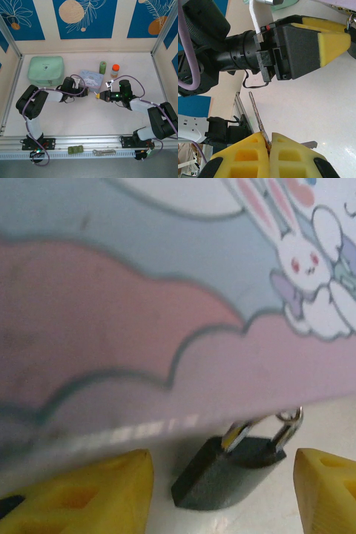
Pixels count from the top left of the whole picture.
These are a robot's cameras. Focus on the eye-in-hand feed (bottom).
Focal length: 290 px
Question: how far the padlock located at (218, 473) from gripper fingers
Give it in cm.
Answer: 0.4 centimetres

